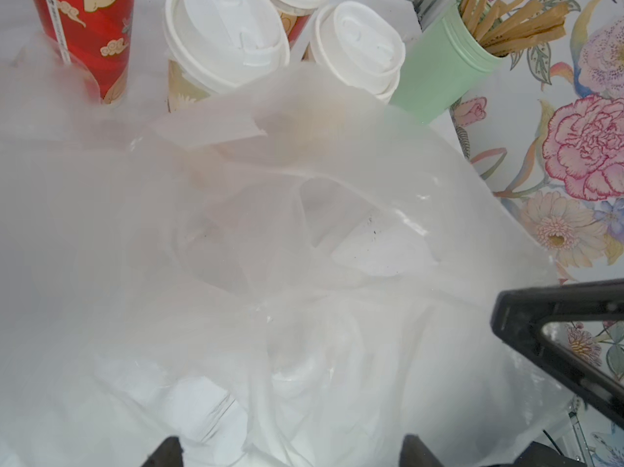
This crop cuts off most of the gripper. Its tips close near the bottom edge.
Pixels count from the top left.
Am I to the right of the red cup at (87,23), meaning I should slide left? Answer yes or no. Yes
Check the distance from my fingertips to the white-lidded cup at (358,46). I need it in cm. Approx. 28.8 centimetres
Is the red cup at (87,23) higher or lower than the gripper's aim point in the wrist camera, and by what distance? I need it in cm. Up 13.2 centimetres
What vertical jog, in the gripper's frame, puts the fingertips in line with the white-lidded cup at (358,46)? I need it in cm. Up 12.0 centimetres
